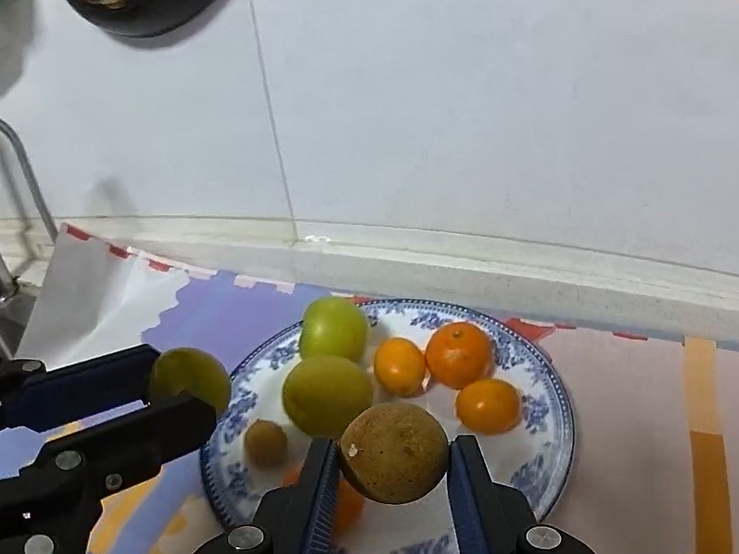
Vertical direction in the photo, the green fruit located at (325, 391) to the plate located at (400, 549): down.
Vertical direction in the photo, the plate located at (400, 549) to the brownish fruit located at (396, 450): up.
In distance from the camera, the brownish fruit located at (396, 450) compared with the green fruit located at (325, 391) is closer.
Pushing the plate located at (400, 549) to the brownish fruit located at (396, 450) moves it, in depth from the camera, closer
